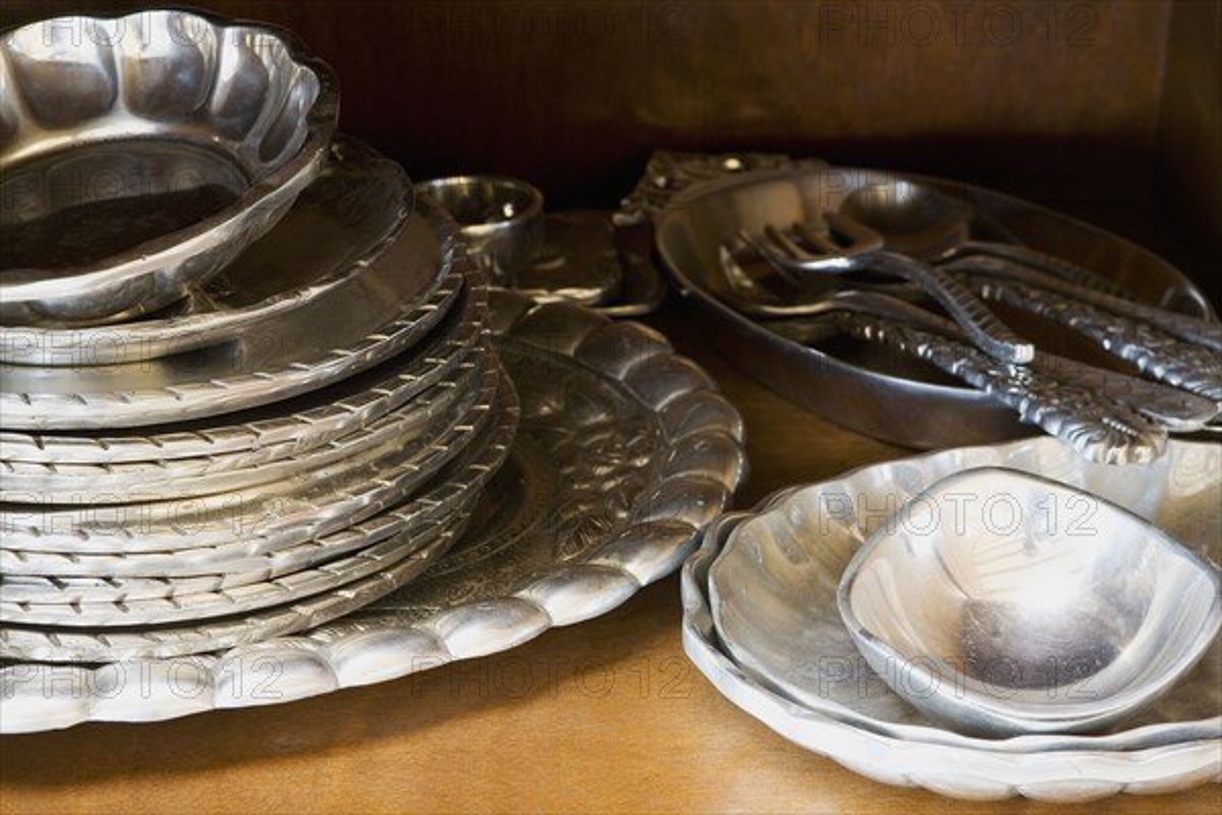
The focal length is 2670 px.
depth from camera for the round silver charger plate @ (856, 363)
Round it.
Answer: Approx. 111cm
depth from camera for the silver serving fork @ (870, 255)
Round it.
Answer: Approx. 116cm
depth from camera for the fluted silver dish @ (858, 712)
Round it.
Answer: Approx. 87cm
